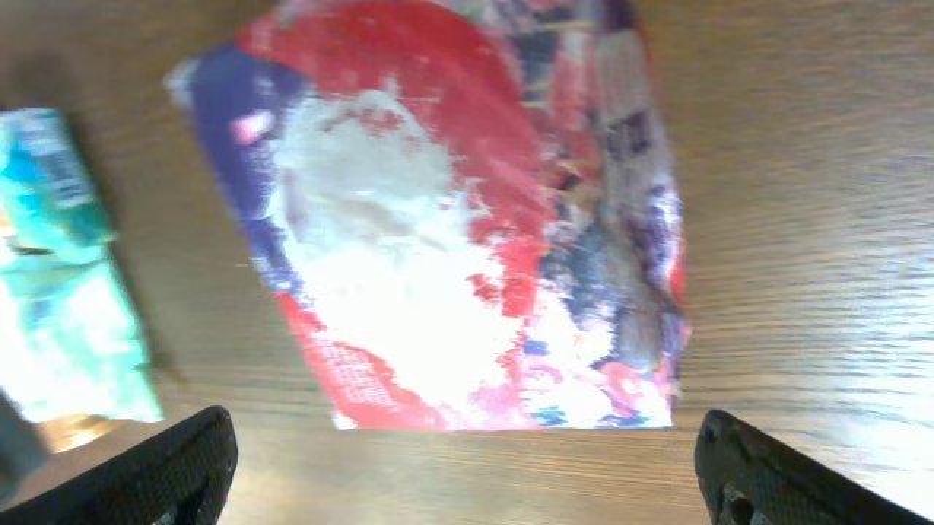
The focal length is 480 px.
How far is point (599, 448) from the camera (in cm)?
19.9
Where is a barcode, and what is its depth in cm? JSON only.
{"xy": [69, 188], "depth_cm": 25.1}
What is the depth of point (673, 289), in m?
0.156
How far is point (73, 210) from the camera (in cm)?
25.5
